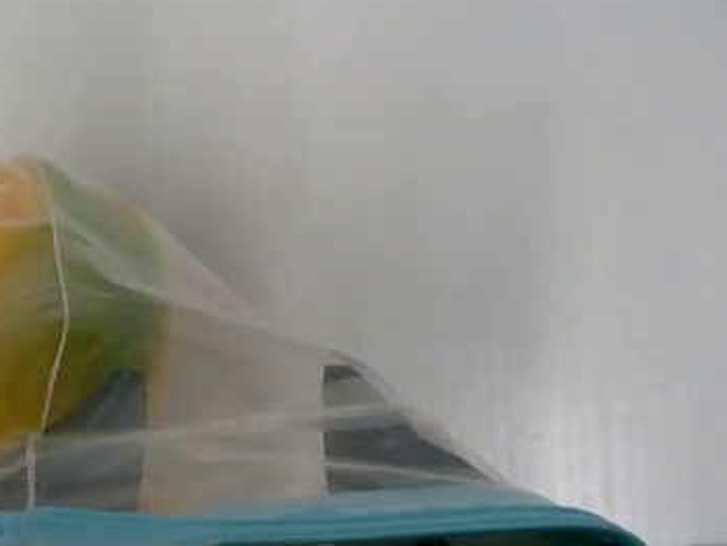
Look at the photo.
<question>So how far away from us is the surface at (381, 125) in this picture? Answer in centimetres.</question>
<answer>Roughly 25 centimetres.</answer>
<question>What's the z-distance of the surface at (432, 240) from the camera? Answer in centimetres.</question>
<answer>The camera is 24 centimetres from the surface at (432, 240).</answer>
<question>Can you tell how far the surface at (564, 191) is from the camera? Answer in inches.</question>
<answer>Its depth is about 10 inches.</answer>
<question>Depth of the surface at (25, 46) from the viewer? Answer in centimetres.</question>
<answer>Roughly 25 centimetres from the viewpoint.</answer>
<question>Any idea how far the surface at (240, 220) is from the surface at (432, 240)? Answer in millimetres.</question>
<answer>roughly 57 millimetres</answer>
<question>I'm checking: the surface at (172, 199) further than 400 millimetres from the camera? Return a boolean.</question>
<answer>False</answer>
